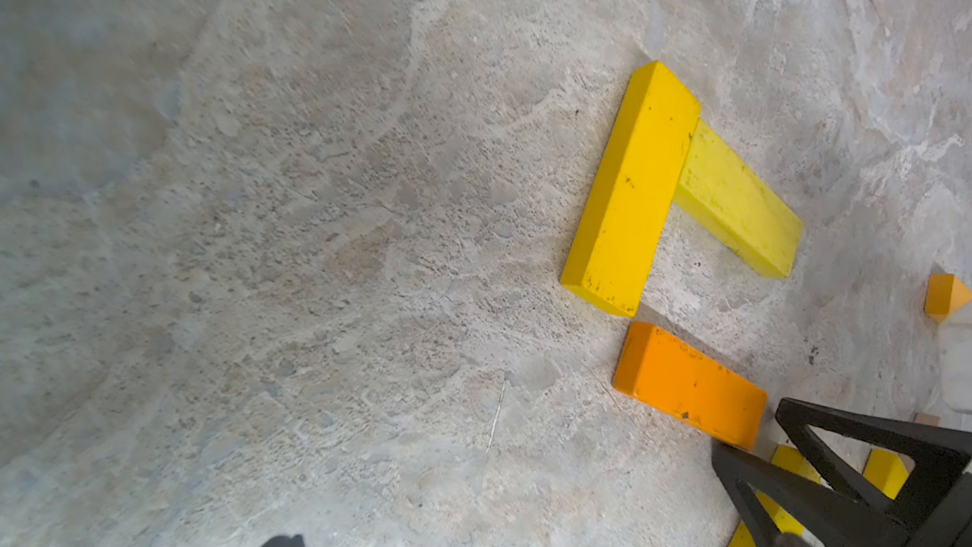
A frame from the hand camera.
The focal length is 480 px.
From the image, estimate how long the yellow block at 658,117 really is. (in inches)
3.5
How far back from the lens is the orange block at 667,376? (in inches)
7.5
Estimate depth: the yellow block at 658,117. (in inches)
7.2
